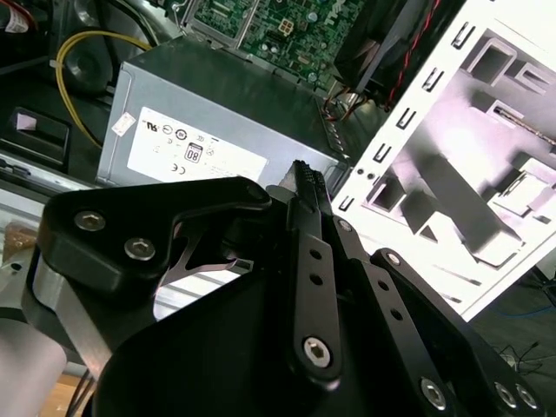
Measured from the camera, the farther of the surface at (133, 104) and the surface at (41, 288) is the surface at (133, 104).
Between the surface at (54, 95) and the surface at (434, 43), the one closer to the camera is the surface at (434, 43).
The range offset of the surface at (443, 294) beyond the surface at (392, 320) is 416 mm.
The distance from the camera to the surface at (288, 290) comes out to 76 mm.
